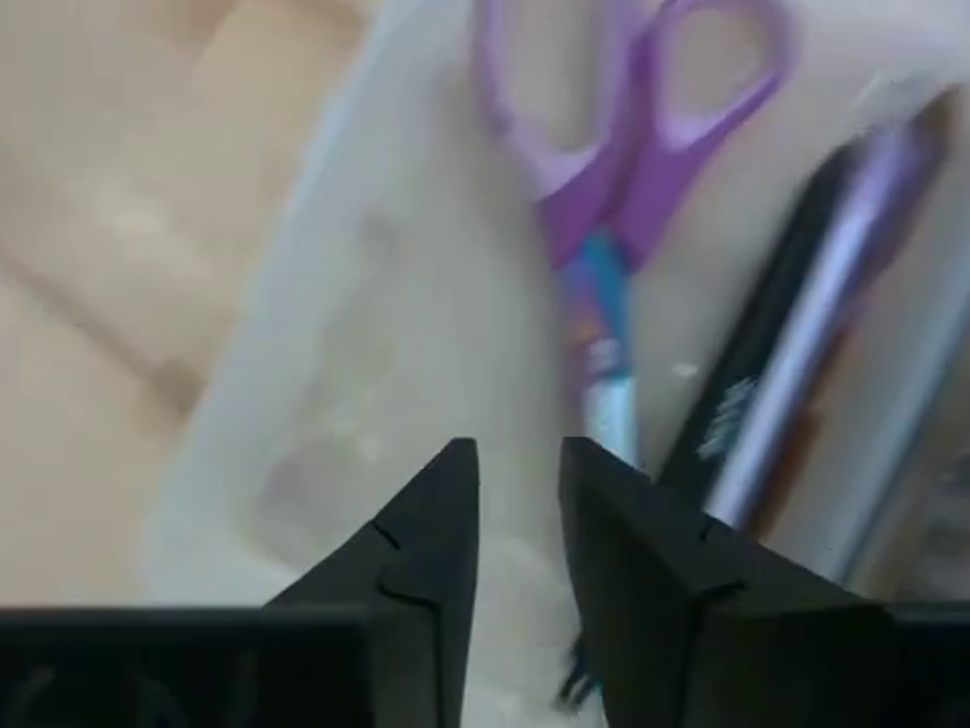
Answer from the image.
As the camera sees it, on which side, left or right, is the purple-handled scissors @ x=605, y=164 free to be touched without a sideways swipe also catching the dark pen @ x=754, y=338? -> left
Scrolling through this picture from its upper end, which of the dark pen @ x=754, y=338 or the purple-handled scissors @ x=605, y=164 do you come across first? -> the purple-handled scissors
Before grasping, the arm should get the dark pen @ x=754, y=338 into the image centre. Should the camera yaw left or right? -> right
